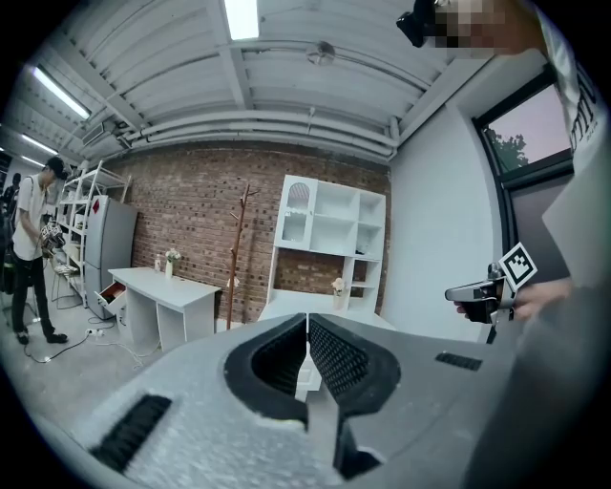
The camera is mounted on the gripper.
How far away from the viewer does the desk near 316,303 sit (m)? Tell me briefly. Looks like 1.33 meters.
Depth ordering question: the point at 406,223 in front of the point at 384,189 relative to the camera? Yes
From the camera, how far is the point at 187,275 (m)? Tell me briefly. 1.36 meters, roughly.
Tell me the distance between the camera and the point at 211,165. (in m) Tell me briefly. That's 1.44 meters.
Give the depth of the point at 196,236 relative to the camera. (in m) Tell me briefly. Its depth is about 1.39 meters.
